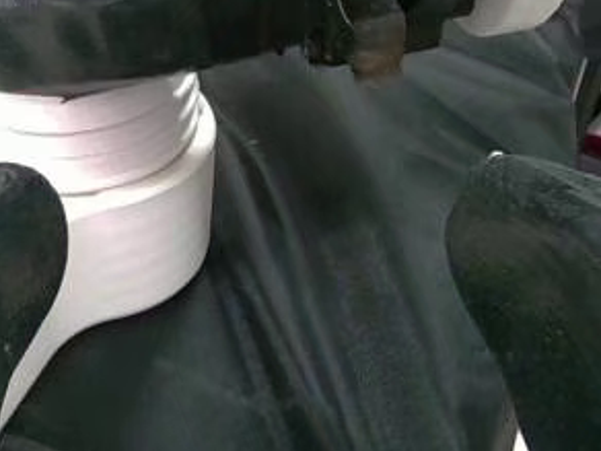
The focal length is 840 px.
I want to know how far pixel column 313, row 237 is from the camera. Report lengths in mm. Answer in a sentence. The z-distance from the camera to pixel column 313, row 237 is 198 mm.
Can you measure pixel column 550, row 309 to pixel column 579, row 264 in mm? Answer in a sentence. As the crow flies, pixel column 550, row 309 to pixel column 579, row 264 is 7 mm.
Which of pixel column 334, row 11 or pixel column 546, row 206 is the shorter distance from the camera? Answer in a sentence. In the comparison between pixel column 334, row 11 and pixel column 546, row 206, the closer to the camera is pixel column 546, row 206.
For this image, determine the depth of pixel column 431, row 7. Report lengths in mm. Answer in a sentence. The z-distance from the camera to pixel column 431, row 7 is 141 mm.
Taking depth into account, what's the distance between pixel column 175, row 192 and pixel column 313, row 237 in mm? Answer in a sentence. The Euclidean distance from pixel column 175, row 192 to pixel column 313, row 237 measures 47 mm.
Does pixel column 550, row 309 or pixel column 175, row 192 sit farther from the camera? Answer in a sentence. Between pixel column 550, row 309 and pixel column 175, row 192, the one lying at greater depth is pixel column 175, row 192.
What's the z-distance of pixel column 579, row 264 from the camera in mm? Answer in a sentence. The range from the camera to pixel column 579, row 264 is 77 mm.
